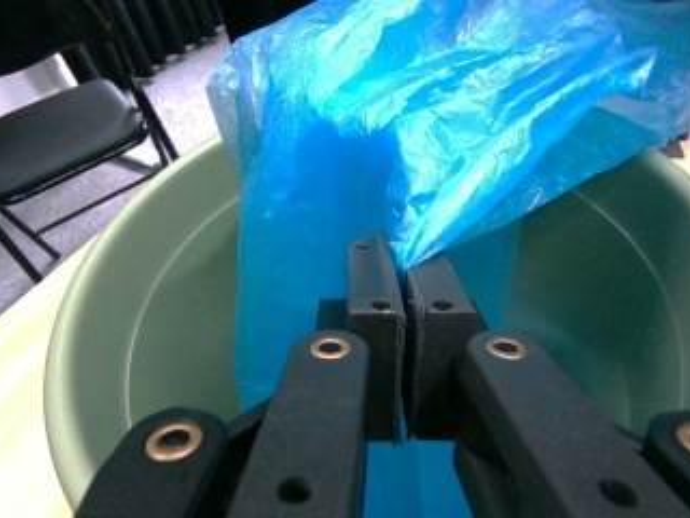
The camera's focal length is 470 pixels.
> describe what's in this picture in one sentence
a black robot gripper is pinching a blue plastic bag over a round green tub on a light wooden surface, with a black chair in the background.
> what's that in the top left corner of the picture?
it's a black folding-style chair on a grey floor.
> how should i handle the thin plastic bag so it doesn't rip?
grip it gently, lift slowly
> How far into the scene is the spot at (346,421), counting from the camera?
approx. 58 mm
